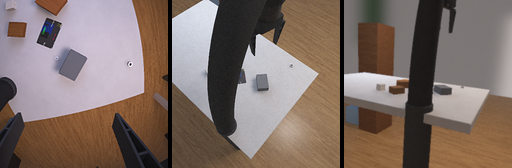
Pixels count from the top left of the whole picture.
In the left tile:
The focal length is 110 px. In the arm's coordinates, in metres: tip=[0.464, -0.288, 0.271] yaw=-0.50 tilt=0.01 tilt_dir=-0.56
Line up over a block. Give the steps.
Block: at (72, 65)
Where the gripper would land: (69, 63)
Gap right in the image ≈ 0.009 m
Gap up in the image ≈ -0.006 m
Image right, in the arm's axes = (cos(yaw), sin(yaw)) = (cos(-0.50), sin(-0.50)) = (0.878, -0.479)
Image up, in the arm's axes = (-sin(yaw), cos(yaw)) = (0.479, 0.878)
Move = gap right · image right + gap up · image up = 0.009 · (0.878, -0.479) + (-0.006) · (0.479, 0.878) = (0.005, -0.010) m
Goal = tip + move = (0.464, -0.288) + (0.005, -0.010) = (0.469, -0.298) m
Distance to move = √(0.005² + (-0.010)²) = 0.011 m
Lined up before moving (within 0.02 m)? 0.011 < 0.02, so yes
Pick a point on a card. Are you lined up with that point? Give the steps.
Card: at (49, 32)
Where the gripper would land: (69, 63)
Gap right in the image ≈ -0.062 m
Gap up in the image ≈ 0.091 m
Image right, in the arm's axes = (cos(yaw), sin(yaw)) = (cos(-0.50), sin(-0.50)) = (0.878, -0.479)
Image up, in the arm's axes = (-sin(yaw), cos(yaw)) = (0.479, 0.878)
Move = gap right · image right + gap up · image up = -0.062 · (0.878, -0.479) + 0.091 · (0.479, 0.878) = (-0.011, 0.110) m
Goal = tip + move = (0.464, -0.288) + (-0.011, 0.110) = (0.453, -0.178) m
Distance to move = √((-0.011)² + 0.110²) = 0.111 m
Lined up (within 0.02 m)? 0.111 ≥ 0.02, so no
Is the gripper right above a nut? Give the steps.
Nut: at (131, 64)
Where the gripper would land: (69, 63)
Gap right in the image ≈ 0.211 m
Gap up in the image ≈ -0.004 m
Image right, in the arm's axes = (cos(yaw), sin(yaw)) = (cos(-0.50), sin(-0.50)) = (0.878, -0.479)
Image up, in the arm's axes = (-sin(yaw), cos(yaw)) = (0.479, 0.878)
Move = gap right · image right + gap up · image up = 0.211 · (0.878, -0.479) + (-0.004) · (0.479, 0.878) = (0.183, -0.105) m
Goal = tip + move = (0.464, -0.288) + (0.183, -0.105) = (0.647, -0.393) m
Distance to move = √(0.183² + (-0.105)²) = 0.211 m
Lined up (within 0.02 m)? 0.211 ≥ 0.02, so no
